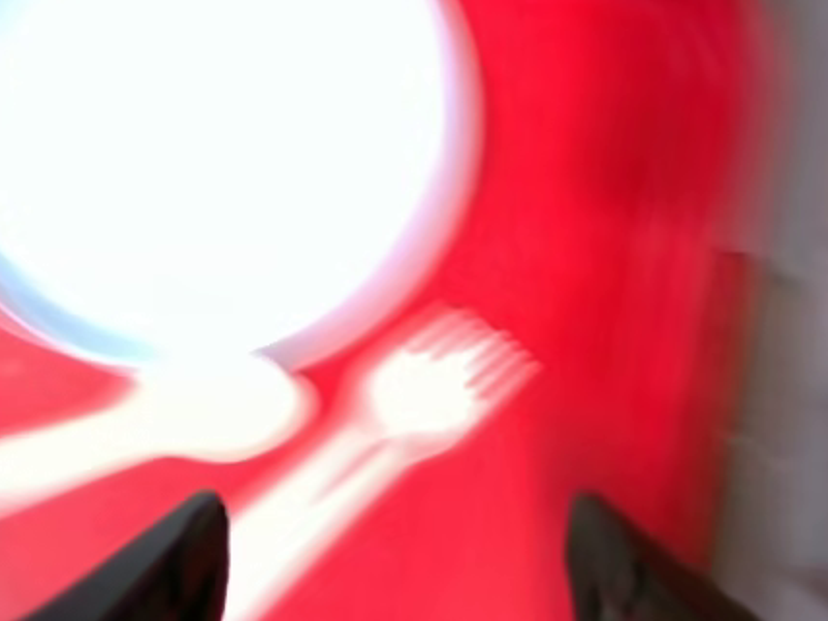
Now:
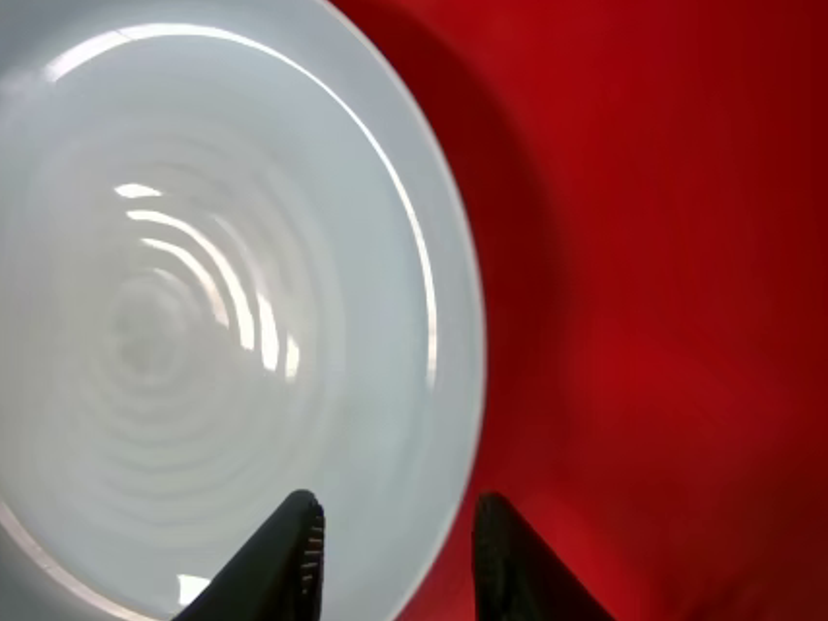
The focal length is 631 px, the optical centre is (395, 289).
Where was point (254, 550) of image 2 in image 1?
on the gripper
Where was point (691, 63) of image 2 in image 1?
[564, 58]
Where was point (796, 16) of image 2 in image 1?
[616, 53]
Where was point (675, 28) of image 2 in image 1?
[561, 37]
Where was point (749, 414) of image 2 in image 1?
[548, 247]
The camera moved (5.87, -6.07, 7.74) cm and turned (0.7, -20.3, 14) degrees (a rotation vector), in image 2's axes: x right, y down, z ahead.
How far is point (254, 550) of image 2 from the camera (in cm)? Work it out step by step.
Match in image 1: it moves with the camera, so can't triangulate
Estimated depth ≈ 7.2 cm
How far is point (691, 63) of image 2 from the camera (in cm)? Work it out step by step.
Match in image 1: (564, 58)
Lens distortion: small
Corrected for the turn = (564, 58) rotated by (-0.7, 20.3, -14) degrees = (761, -39)
Parallax in y = -39 - 63 = -102 px
Pixels from centre = -39 - 289 = -328 px
Depth = (focal length * move down - pixels from centre * move ahead) / parallax = (631 * (-6.07) - (-328) * 7.74) / (-102) = (-3830.17 - (-2538.72)) / (-102) = -1291.45 / (-102) = 12.7 cm
